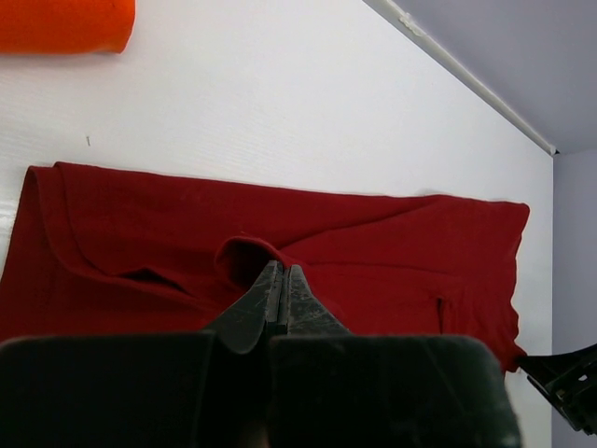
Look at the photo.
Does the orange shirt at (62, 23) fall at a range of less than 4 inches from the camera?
nope
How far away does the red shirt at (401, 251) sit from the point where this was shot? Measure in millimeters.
409 millimeters or so.
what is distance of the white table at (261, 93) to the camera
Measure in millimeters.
About 312 millimeters from the camera.
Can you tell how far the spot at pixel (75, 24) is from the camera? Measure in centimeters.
19.6 centimeters from the camera.
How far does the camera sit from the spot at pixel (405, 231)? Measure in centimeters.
Looks like 41.2 centimeters.
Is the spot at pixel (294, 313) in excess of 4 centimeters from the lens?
yep
